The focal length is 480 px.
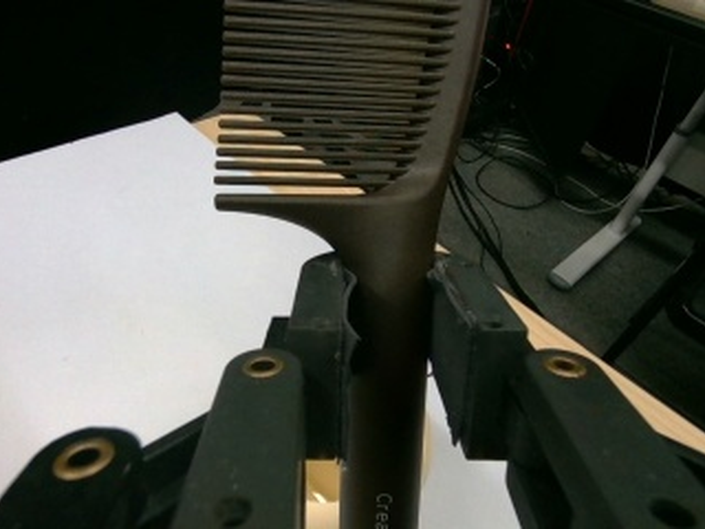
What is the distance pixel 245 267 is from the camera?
0.402 metres

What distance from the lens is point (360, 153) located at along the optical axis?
0.301 ft

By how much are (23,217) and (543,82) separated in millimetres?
1629

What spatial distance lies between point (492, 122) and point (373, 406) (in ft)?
6.501

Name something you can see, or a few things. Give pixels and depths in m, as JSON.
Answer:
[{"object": "dark brown wide-tooth comb", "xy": [366, 133], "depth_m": 0.091}]

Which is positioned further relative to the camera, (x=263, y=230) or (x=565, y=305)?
(x=565, y=305)

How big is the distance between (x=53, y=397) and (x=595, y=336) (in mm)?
1269

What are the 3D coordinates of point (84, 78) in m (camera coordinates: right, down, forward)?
(-0.425, -0.296, 0.750)

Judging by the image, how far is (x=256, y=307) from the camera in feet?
1.227

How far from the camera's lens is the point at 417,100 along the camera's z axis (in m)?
0.091

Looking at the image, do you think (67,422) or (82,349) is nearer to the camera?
(67,422)

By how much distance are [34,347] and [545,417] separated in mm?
362

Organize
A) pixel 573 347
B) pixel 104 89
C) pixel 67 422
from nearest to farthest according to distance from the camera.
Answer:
pixel 67 422, pixel 573 347, pixel 104 89

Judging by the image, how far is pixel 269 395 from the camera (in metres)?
0.063

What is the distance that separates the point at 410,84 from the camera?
9.0 cm

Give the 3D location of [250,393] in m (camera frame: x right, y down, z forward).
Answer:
(-0.014, 0.017, 0.063)

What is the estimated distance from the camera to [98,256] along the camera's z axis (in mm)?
390

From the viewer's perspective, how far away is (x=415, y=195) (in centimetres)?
9.1
